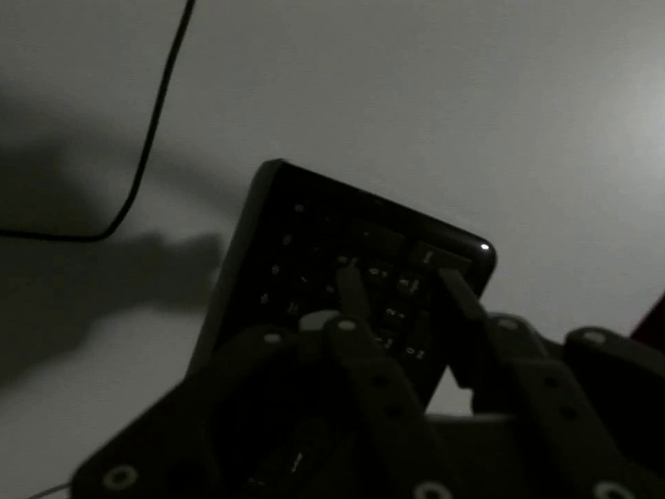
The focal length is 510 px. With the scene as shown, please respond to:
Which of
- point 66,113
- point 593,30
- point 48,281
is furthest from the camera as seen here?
point 48,281

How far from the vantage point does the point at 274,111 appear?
30.1cm

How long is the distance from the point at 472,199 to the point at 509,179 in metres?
0.023

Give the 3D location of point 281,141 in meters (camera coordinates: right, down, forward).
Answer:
(-0.031, -0.065, 0.305)

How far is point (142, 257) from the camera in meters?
0.325

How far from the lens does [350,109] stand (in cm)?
29.8

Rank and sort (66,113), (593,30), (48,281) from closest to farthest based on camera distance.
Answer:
(593,30) → (66,113) → (48,281)

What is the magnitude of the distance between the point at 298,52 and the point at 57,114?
15.5 cm

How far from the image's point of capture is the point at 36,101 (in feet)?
1.004

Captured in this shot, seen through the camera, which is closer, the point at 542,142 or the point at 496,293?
the point at 542,142

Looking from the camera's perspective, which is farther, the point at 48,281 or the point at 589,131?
the point at 48,281

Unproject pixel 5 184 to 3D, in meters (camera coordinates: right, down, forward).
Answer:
(-0.213, -0.043, 0.318)

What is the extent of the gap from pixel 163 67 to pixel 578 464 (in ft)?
0.971

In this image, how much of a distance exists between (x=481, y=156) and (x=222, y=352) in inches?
9.06

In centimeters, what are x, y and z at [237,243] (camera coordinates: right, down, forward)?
(-6.0, -0.4, 31.9)

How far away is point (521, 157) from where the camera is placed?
0.981 ft

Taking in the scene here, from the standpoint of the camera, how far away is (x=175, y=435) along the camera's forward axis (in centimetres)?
8.7

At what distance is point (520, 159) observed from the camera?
0.983ft

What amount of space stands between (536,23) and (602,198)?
10.4 centimetres

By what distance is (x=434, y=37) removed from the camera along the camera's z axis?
0.944 feet

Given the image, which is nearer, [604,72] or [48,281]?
[604,72]

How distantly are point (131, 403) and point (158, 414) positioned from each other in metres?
0.290

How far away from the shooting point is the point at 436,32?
0.942 feet
